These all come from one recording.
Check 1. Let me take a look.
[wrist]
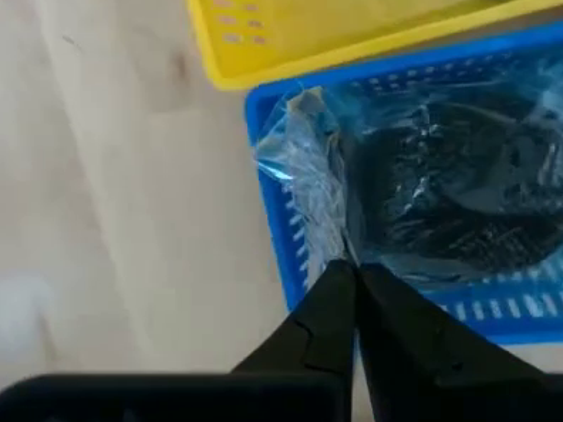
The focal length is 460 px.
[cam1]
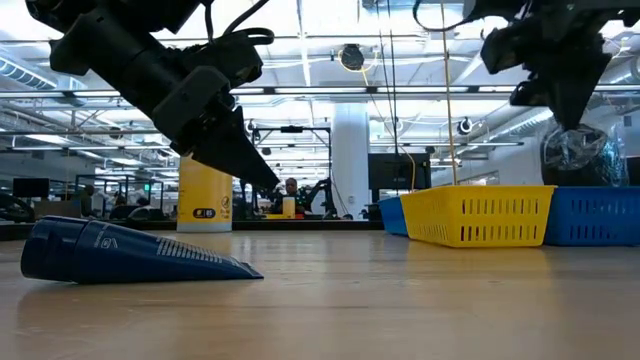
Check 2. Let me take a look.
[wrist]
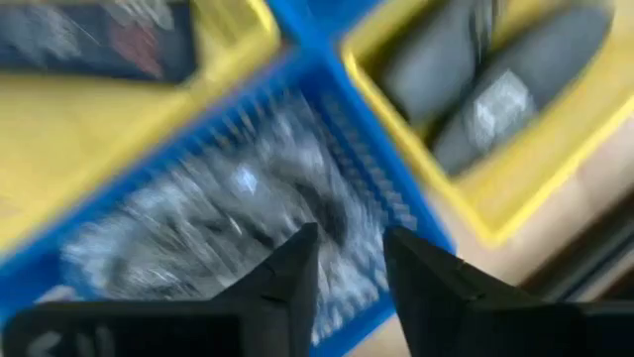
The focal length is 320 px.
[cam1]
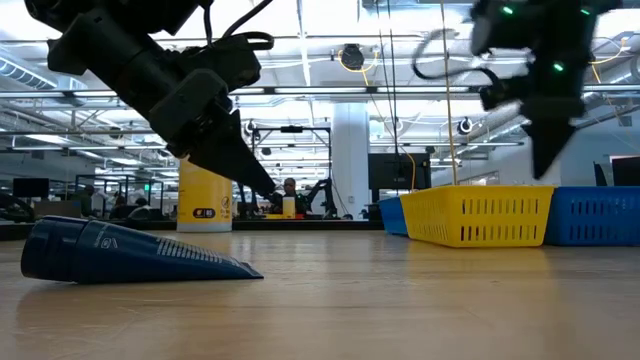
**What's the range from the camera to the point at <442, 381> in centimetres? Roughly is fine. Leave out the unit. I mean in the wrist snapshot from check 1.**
6

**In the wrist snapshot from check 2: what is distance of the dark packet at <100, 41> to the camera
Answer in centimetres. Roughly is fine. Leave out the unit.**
15

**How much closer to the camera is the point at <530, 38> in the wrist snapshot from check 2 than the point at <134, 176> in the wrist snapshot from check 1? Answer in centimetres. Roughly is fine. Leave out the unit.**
10

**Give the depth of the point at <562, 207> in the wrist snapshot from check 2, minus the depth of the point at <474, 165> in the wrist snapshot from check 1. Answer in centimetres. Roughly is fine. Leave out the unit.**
5

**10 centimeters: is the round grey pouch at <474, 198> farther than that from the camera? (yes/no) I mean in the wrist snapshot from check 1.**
yes

